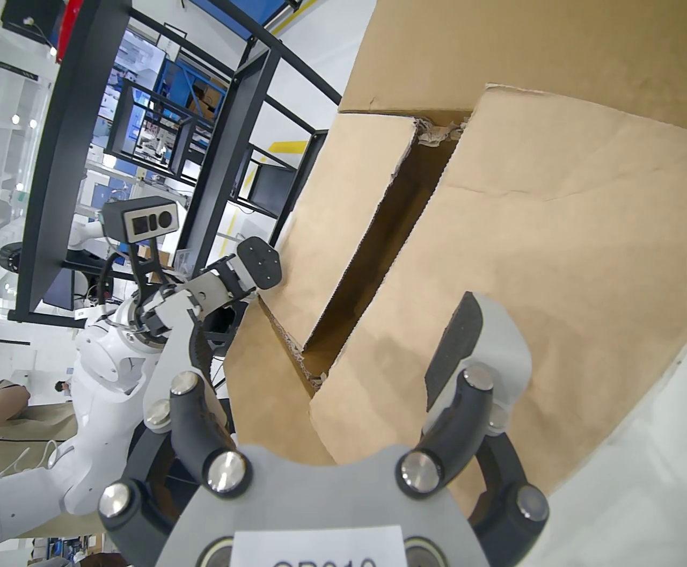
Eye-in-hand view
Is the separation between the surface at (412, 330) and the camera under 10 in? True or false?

true

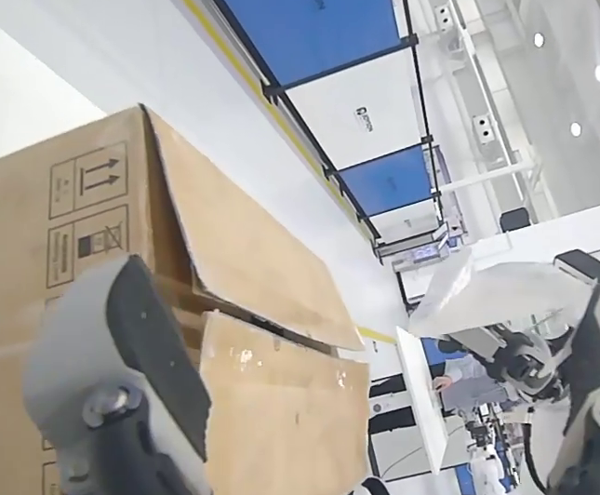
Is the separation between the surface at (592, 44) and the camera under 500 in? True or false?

true

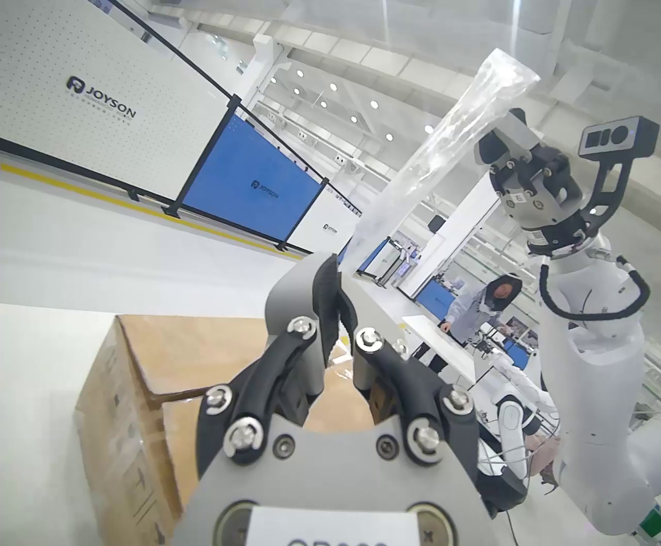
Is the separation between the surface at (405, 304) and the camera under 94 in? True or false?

false

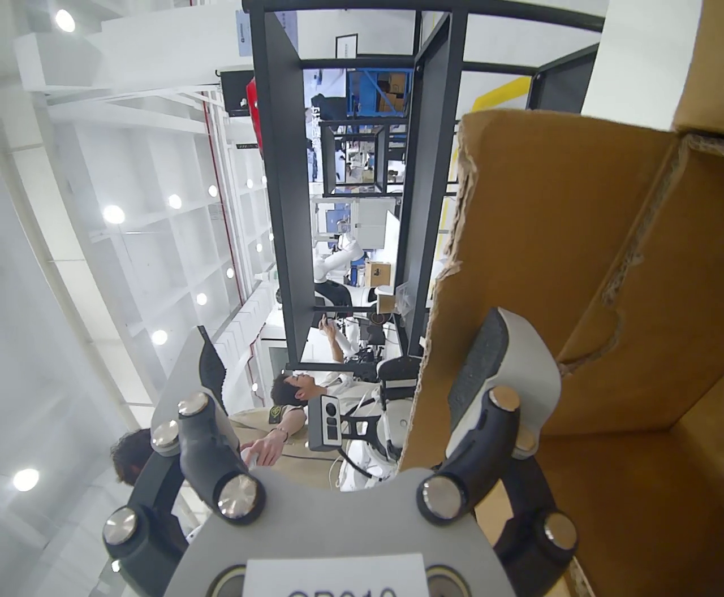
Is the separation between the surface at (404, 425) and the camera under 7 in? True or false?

false

